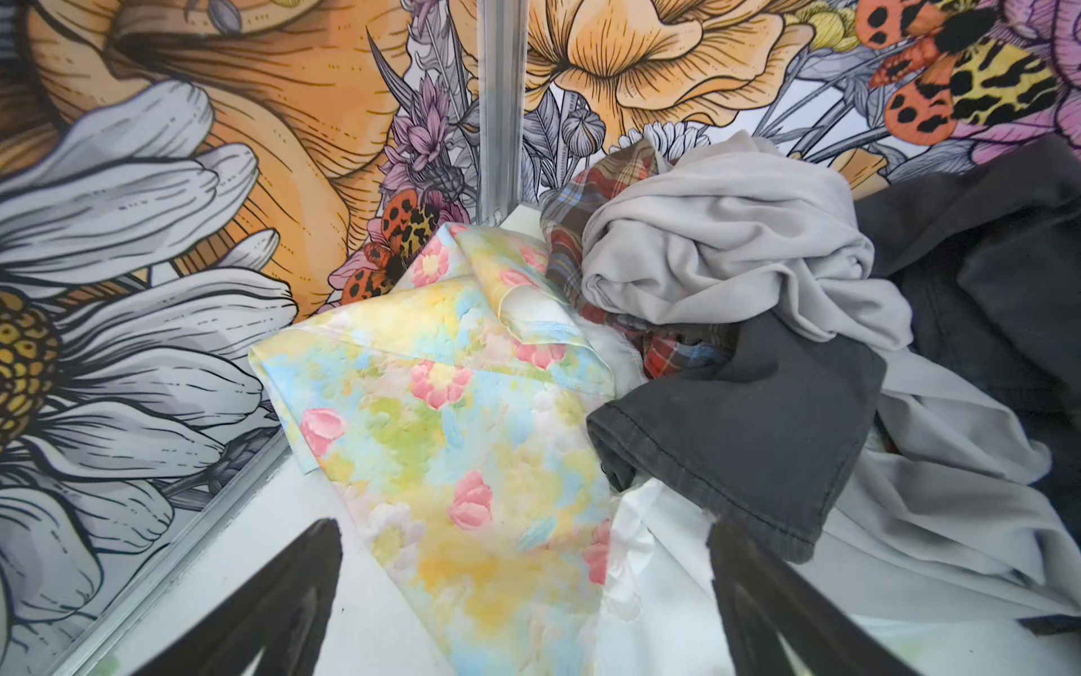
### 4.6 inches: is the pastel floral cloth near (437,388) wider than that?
Yes

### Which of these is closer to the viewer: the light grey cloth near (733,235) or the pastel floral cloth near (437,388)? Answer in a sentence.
Out of the light grey cloth near (733,235) and the pastel floral cloth near (437,388), closest to the camera is the light grey cloth.

